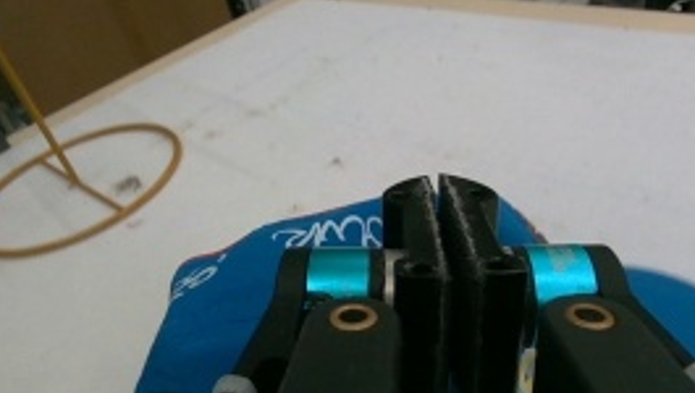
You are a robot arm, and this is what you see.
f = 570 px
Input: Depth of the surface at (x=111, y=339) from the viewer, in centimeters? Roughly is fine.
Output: 29 centimetres.
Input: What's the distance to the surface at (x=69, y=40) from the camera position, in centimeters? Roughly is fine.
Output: 183 centimetres.
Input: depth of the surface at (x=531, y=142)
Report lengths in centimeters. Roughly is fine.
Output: 35 centimetres.
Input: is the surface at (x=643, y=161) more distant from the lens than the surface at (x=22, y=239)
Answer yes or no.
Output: No.
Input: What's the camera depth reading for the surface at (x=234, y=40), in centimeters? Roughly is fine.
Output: 62 centimetres.
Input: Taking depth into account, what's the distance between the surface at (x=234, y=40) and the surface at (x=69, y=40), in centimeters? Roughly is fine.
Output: 146 centimetres.
